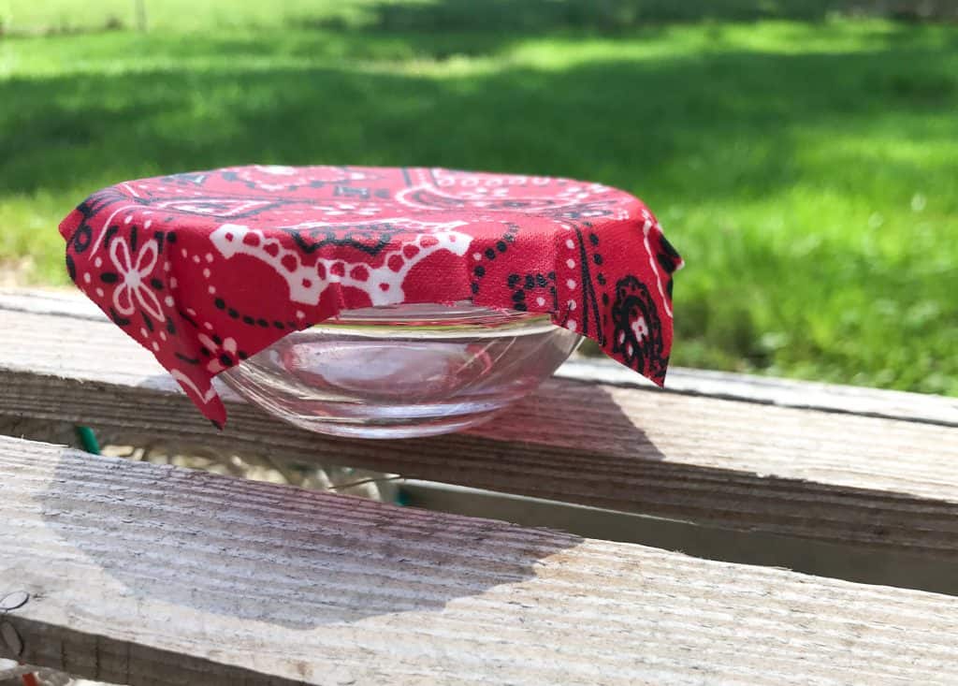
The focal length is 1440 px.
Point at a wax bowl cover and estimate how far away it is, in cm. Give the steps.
Pixel: (362, 256)
Opposite edges: (70, 256), (678, 256)
Size in pixels = 678 - 70 = 608 px
True size ≈ 17.1 cm
Depth = focal length × true size / size in pixels = 1440 × 17.1 / 608 = 40.5 cm
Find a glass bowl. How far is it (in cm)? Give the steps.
Pixel: (402, 369)
Opposite edges: (230, 386), (577, 343)
Size in pixels = √((577 - 230)² + (386 - 343)²) = 350 px
True size ≈ 10.6 cm
Depth = focal length × true size / size in pixels = 1440 × 10.6 / 350 = 43.6 cm
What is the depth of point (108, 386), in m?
0.512
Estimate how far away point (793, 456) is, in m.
0.473
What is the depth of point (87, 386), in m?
0.514
